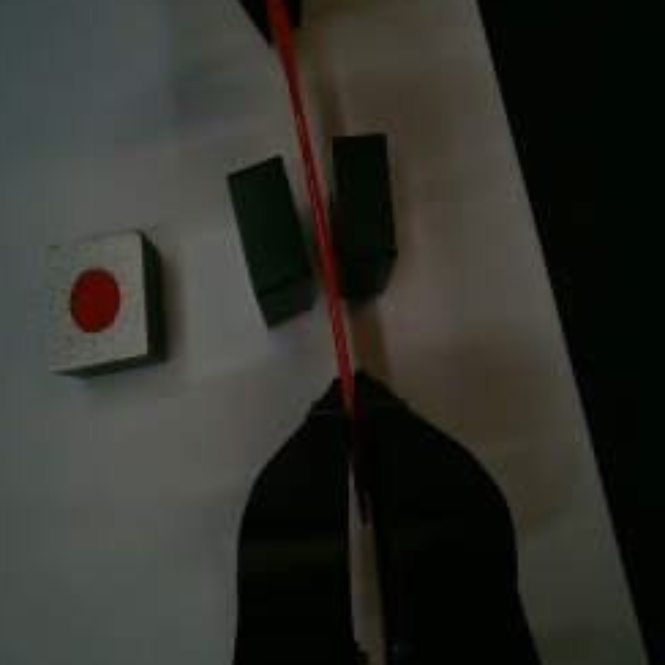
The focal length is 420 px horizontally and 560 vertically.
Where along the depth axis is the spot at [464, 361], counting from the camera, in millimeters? 185 millimeters
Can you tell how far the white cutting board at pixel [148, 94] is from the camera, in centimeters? 20.2 centimeters
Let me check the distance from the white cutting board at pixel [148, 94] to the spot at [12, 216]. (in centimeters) 7.5 centimeters
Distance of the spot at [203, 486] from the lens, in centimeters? 17.4 centimeters
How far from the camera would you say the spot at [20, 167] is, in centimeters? 19.5 centimeters
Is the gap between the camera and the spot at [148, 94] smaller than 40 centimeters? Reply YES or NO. YES
